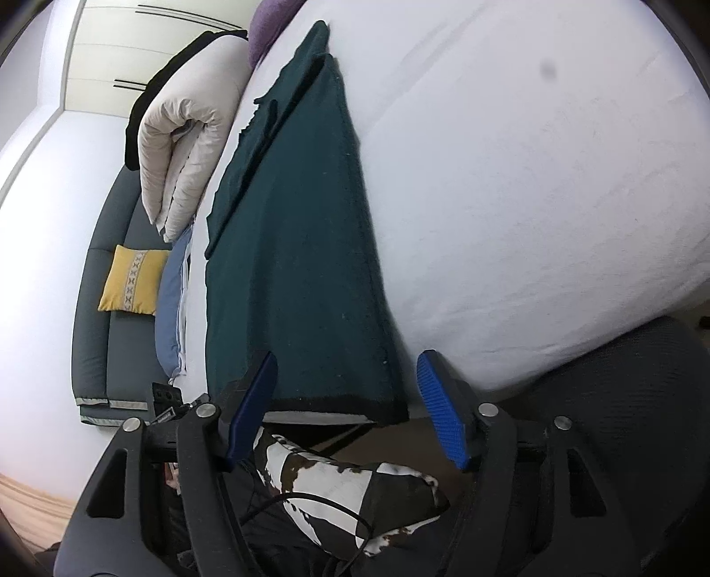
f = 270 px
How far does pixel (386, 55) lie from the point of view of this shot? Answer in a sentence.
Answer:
Pixel (386, 55) appears at a camera distance of 165mm.
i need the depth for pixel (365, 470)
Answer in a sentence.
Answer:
The distance between the lens and pixel (365, 470) is 244mm.
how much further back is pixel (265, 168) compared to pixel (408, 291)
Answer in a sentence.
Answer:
Behind pixel (408, 291), at a greater camera distance, sits pixel (265, 168), by 216mm.
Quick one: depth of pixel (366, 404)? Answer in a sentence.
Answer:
Judging by eye, pixel (366, 404) is 138mm from the camera.
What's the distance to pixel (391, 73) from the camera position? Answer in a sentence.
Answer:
Pixel (391, 73) is at a depth of 159mm.
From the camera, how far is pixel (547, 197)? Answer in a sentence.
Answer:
Seen from the camera, pixel (547, 197) lies at a depth of 79mm.
